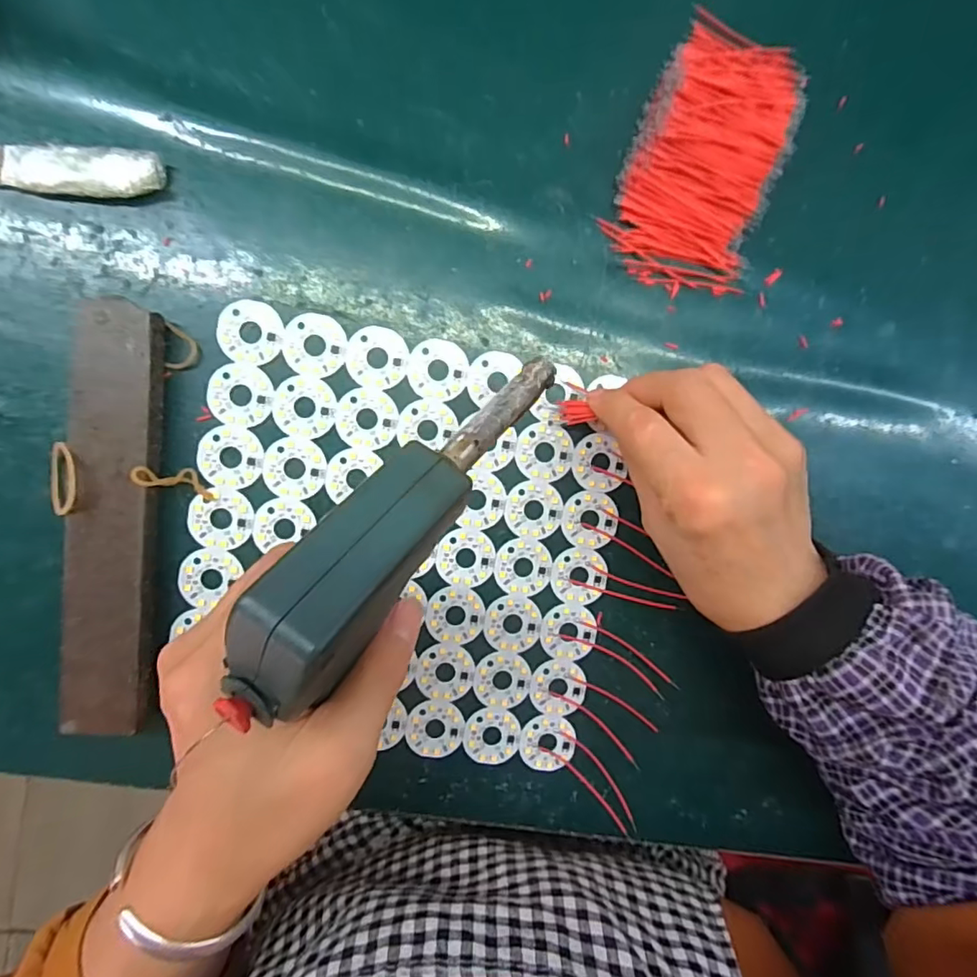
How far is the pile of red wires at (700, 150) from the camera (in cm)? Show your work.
Opposite edges: (746, 38), (643, 285)
True size: about 13.5 cm
Size in pixels = sqrt((746 - 643)^2 + (285 - 38)^2) = 268 px
Focal length: about 560 px
Depth = focal length * true size / size in pixels = 560 * 13.5 / 268 = 28.2 cm
